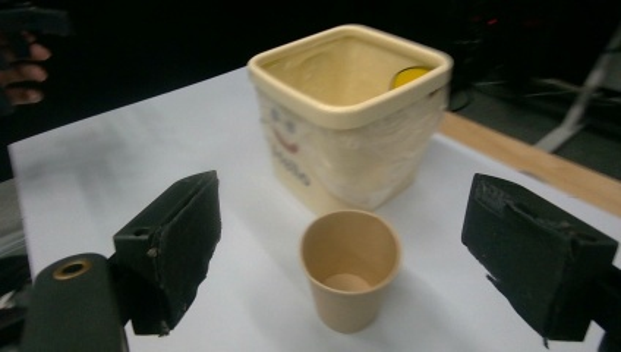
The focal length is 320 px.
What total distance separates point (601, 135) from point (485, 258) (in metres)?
1.95

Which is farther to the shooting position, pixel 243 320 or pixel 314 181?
pixel 314 181

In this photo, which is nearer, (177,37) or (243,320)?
(243,320)

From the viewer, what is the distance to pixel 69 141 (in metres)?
0.50

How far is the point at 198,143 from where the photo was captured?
479mm

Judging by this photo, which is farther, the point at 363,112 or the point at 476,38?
the point at 476,38

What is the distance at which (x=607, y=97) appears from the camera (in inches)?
61.77

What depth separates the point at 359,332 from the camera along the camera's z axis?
26.4cm

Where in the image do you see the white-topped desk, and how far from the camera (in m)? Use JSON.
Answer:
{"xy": [134, 156], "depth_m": 0.460}

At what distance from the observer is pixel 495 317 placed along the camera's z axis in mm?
267

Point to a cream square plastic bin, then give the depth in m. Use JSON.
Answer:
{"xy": [352, 119], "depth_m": 0.248}

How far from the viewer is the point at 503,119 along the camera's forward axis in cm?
160.6

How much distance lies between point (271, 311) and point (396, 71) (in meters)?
0.29

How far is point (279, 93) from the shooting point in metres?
0.29

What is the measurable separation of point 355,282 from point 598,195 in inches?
13.17

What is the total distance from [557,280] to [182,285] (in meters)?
0.08

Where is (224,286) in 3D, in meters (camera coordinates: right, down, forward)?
(-0.080, 0.105, 0.300)

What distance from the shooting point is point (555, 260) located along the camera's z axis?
0.06 m

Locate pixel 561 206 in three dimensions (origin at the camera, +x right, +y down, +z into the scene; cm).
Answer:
(28.3, 3.4, 35.5)
